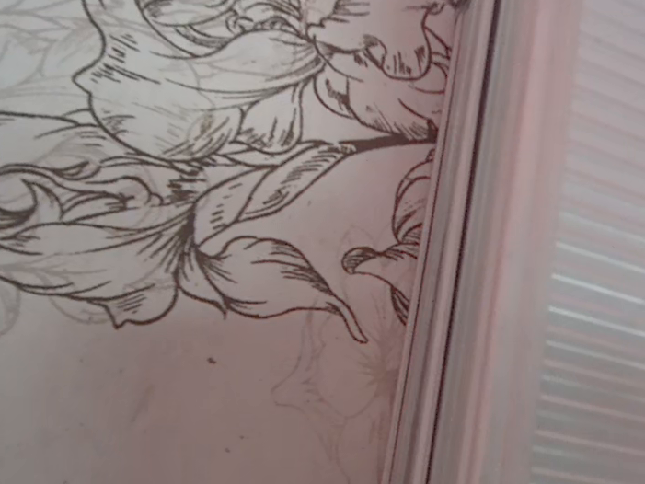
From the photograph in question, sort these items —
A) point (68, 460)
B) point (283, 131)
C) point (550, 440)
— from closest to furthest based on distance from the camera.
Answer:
point (550, 440) < point (68, 460) < point (283, 131)

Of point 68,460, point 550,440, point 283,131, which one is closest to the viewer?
point 550,440

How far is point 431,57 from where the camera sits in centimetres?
16.9

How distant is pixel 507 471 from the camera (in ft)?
0.27

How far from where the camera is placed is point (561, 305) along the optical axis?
0.09 meters

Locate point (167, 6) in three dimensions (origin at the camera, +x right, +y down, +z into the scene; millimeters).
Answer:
(-33, -51, 165)

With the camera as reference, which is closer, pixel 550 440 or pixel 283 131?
pixel 550 440

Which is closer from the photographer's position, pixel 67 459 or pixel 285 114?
pixel 67 459

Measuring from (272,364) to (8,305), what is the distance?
0.05 metres

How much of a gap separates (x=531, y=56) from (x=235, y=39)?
3.36 inches

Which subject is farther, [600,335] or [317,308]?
[317,308]

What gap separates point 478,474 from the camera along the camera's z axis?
0.264ft

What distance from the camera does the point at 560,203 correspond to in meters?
0.09

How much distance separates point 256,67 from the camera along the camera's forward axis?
16.3cm

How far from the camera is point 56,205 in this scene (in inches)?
5.89

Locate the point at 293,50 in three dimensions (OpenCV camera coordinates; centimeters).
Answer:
(-0.5, -4.4, 16.5)

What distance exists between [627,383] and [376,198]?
0.08m

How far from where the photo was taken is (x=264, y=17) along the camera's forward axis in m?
0.17

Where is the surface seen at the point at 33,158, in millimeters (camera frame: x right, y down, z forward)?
(-57, -15, 152)

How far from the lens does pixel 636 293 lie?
0.301ft

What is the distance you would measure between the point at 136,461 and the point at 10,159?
65 millimetres

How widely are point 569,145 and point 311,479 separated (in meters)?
0.09

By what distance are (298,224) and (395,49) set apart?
0.173ft
